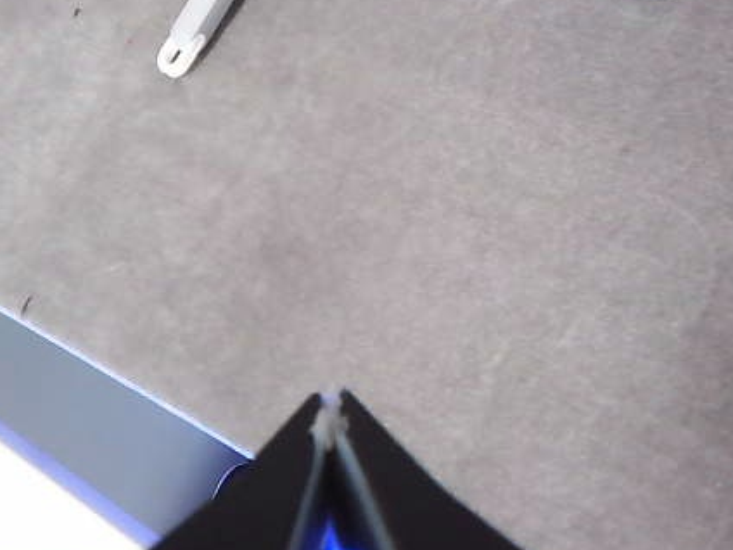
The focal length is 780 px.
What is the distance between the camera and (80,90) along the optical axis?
0.391 m

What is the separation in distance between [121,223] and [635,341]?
23.1 centimetres

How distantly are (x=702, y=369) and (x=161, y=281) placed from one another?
8.76 inches

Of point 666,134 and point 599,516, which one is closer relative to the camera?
point 599,516

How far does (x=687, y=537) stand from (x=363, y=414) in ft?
0.607

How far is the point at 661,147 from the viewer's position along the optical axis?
0.295 m

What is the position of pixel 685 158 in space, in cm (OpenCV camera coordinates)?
(11.7, -4.3, 29.1)

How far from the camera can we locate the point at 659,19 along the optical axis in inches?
12.07

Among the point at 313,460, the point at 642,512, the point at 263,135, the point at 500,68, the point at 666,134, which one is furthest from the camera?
the point at 263,135

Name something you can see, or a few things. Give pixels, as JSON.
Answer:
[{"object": "pale grey strip", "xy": [7, 358]}]

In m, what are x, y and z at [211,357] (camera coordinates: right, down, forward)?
(-0.066, 0.035, 0.331)

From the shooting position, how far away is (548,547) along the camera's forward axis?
0.899ft

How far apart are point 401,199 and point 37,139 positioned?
0.200 meters

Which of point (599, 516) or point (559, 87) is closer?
point (599, 516)

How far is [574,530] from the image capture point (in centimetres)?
27.3

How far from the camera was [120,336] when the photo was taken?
34.8cm

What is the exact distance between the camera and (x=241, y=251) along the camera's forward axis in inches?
13.39

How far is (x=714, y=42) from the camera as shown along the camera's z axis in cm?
29.8
